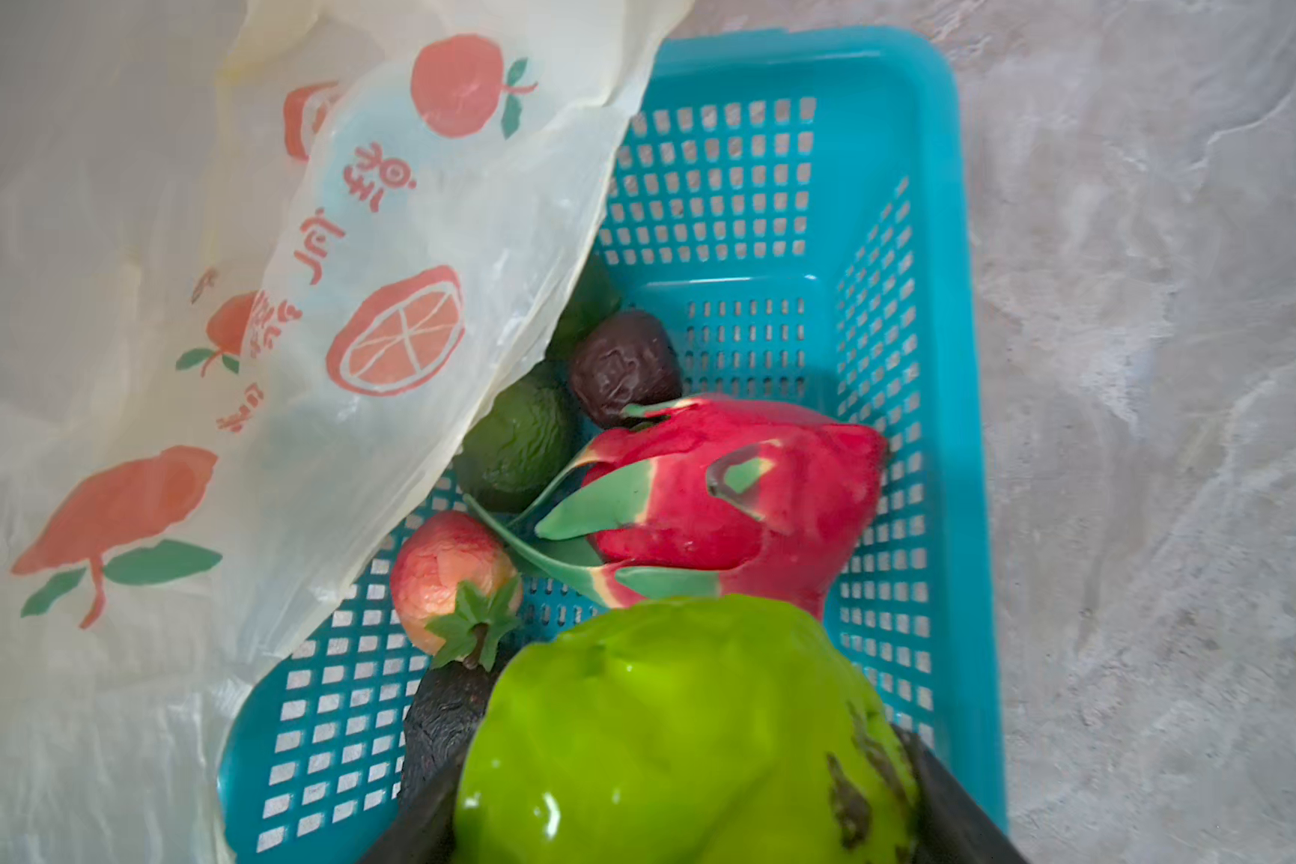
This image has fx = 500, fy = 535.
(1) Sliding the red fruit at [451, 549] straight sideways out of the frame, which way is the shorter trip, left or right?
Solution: Left.
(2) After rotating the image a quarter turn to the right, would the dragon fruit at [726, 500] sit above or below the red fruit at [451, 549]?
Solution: Below.
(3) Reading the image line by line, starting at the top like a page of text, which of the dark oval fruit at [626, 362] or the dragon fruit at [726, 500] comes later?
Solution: The dragon fruit.
